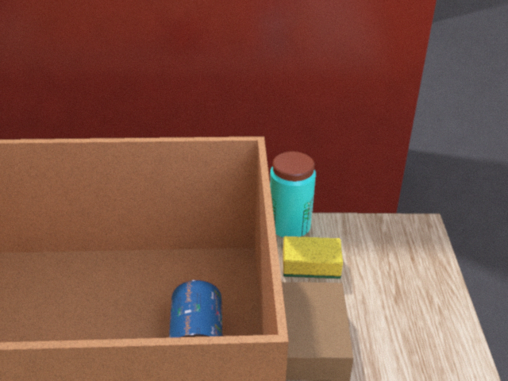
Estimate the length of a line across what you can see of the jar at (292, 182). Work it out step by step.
Actual size ≈ 14.5 cm
Edge pixels: (287, 235), (295, 152)
Apparent size = sqrt((295 - 287)^2 + (235 - 152)^2) = 83 px
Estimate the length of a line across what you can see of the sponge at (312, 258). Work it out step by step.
Actual size ≈ 6.7 cm
Edge pixels: (312, 277), (313, 237)
Apparent size = sqrt((313 - 312)^2 + (277 - 237)^2) = 40 px
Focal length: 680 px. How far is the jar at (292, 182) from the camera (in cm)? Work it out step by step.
Distance = focal length * actual size / apparent size = 680 * 14.5 / 83 = 118.8 cm
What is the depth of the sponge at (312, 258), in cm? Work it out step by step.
Distance = focal length * actual size / apparent size = 680 * 6.7 / 40 = 113.9 cm
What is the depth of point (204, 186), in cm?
107.1
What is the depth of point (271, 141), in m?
1.51
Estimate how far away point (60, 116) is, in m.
1.47
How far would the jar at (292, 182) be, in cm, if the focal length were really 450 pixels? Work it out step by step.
Distance = focal length * actual size / apparent size = 450 * 14.5 / 83 = 78.6 cm
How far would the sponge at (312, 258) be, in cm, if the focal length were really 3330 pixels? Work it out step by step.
Distance = focal length * actual size / apparent size = 3330 * 6.7 / 40 = 557.8 cm
